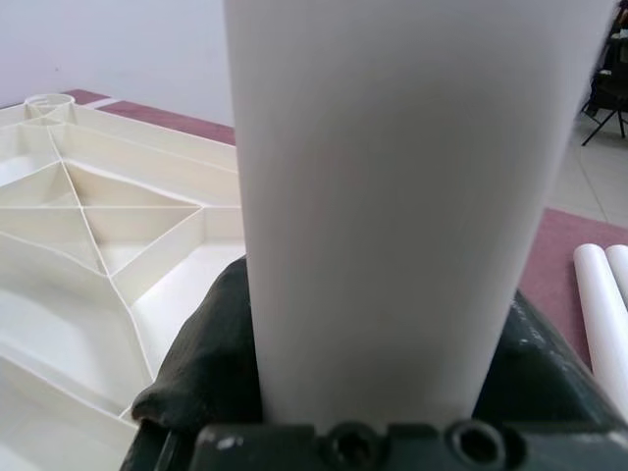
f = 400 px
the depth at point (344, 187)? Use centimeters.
5.6 cm, roughly.
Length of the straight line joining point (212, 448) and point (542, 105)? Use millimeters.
About 64 mm apart.
